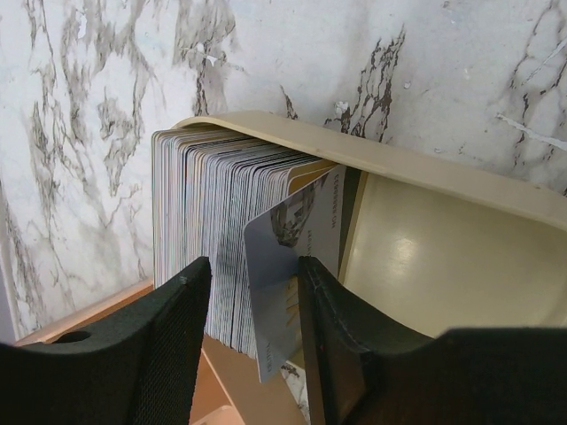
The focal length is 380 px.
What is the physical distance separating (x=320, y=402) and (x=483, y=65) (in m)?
0.13

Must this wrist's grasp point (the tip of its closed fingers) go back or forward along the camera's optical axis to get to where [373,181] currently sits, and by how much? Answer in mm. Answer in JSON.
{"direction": "forward", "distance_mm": 21}

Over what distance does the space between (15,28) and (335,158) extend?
28.5 centimetres

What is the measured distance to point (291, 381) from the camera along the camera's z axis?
9.51 inches

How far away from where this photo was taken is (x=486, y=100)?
0.14 m

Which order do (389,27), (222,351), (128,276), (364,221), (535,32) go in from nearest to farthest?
(535,32)
(389,27)
(364,221)
(222,351)
(128,276)

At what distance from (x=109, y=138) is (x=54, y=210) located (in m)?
0.12

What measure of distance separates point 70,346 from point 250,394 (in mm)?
181

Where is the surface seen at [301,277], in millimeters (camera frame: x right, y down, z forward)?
(6, 22, 132)

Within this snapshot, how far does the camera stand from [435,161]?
0.496 feet

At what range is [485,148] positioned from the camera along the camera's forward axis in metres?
0.15

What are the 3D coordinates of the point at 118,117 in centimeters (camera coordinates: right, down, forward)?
(-10.8, -6.2, 24.8)

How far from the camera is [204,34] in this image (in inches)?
7.70

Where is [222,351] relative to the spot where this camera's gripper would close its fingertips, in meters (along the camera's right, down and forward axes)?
(-0.023, 0.059, 0.067)

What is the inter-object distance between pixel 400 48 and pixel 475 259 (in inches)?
3.56

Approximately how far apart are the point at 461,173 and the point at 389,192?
3.5 centimetres

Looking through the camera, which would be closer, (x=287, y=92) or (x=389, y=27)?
(x=389, y=27)

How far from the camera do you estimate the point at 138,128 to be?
0.24 metres

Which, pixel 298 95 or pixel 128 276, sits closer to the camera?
pixel 298 95

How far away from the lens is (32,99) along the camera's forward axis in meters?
0.29

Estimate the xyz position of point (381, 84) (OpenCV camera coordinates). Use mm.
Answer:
(40, -53, 160)

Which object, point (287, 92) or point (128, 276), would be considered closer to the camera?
point (287, 92)

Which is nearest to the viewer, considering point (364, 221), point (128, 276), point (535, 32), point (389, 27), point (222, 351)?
point (535, 32)

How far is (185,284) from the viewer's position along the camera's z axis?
0.11m

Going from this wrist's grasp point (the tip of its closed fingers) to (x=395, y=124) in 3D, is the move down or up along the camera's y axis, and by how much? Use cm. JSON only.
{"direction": "up", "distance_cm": 5.7}

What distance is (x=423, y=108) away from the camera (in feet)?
0.51

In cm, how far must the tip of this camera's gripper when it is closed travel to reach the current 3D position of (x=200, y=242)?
2.5
